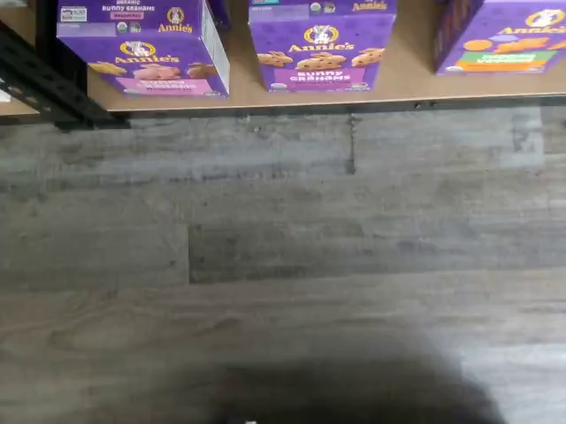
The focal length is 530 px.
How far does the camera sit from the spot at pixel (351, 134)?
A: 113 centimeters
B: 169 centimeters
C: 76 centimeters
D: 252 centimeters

C

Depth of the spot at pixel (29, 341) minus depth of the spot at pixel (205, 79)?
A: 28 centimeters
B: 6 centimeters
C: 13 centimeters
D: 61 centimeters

C

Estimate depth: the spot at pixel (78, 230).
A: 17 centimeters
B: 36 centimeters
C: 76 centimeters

C

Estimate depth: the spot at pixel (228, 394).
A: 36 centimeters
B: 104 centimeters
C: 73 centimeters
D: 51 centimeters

C

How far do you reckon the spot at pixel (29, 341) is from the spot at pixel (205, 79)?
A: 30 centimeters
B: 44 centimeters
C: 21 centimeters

B

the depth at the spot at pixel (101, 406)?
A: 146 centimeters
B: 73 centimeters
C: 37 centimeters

B

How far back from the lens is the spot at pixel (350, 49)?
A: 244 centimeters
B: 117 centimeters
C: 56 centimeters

C

